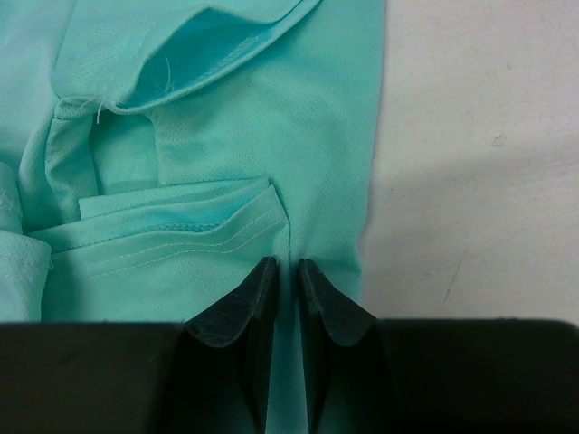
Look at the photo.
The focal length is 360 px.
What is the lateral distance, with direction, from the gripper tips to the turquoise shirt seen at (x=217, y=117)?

Left 0.027 metres

